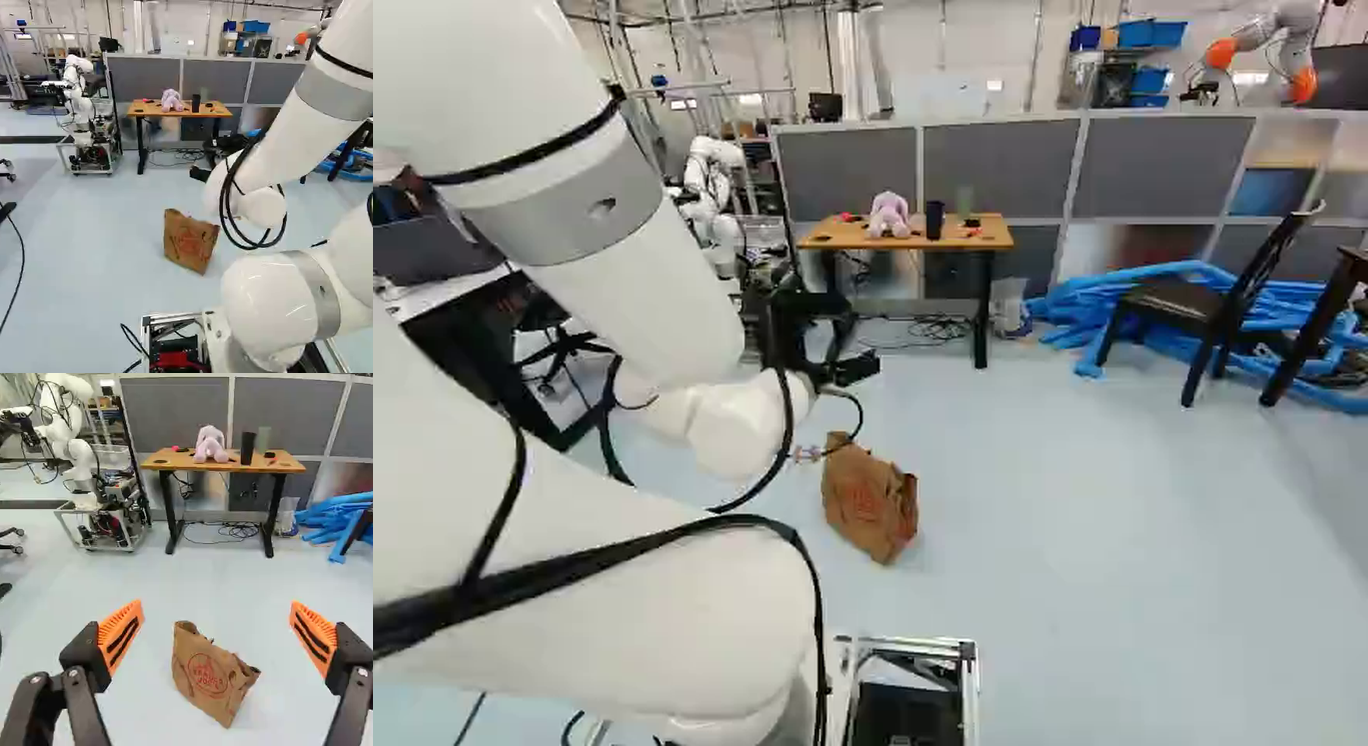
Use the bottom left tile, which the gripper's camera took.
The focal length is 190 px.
From where the picture was taken, point (261, 677) is about 84.6 cm away.
Going straight from the crumpled brown paper bag @ (212, 676) to the black cup @ (248, 449) covers 128.9 cm.
Seen from the camera, the crumpled brown paper bag @ (212, 676) lies at a depth of 72.4 cm.
The estimated depth of point (365, 669) from the camera is 9.2 cm.
The depth of the wooden table @ (185, 463) exceeds that of point (120, 719) by 45.2 cm.
